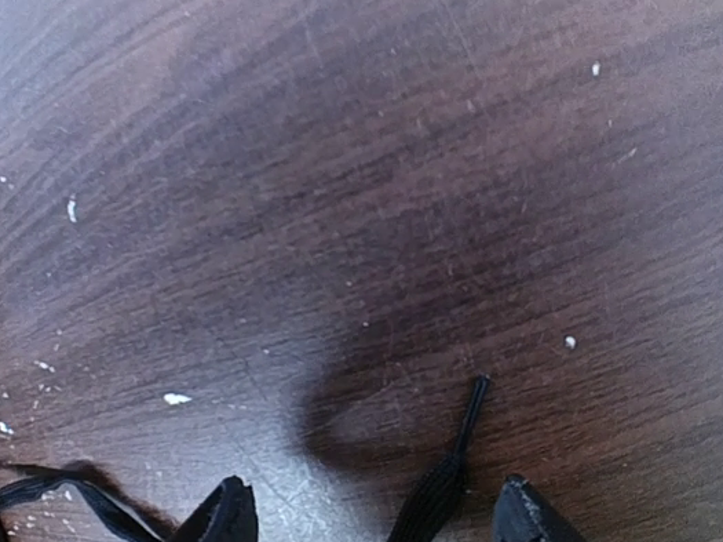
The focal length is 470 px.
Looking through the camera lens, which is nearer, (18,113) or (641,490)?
(641,490)

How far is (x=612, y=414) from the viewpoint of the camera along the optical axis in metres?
0.09

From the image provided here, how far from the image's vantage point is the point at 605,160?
3.49 inches

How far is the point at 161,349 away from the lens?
120 mm

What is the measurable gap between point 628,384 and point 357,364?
2.41 inches

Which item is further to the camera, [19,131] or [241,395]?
[19,131]

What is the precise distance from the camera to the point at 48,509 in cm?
14.1

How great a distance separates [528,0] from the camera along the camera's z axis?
0.299ft

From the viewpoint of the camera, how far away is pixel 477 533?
0.322 ft

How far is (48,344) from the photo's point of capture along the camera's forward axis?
134mm

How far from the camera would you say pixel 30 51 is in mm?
137

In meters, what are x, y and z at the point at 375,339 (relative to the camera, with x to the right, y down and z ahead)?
(0.003, 0.015, 0.103)

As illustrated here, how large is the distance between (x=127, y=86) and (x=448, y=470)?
13.8cm

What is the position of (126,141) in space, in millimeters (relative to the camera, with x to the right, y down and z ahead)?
(-69, -37, 122)

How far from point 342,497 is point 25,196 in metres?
0.14

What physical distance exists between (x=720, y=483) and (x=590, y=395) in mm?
46

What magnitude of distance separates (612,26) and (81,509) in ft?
0.72

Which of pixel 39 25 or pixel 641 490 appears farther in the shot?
pixel 39 25

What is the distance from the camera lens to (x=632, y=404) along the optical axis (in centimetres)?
8.8

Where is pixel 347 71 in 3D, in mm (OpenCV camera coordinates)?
(-3, -47, 103)

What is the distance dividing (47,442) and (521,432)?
0.16m
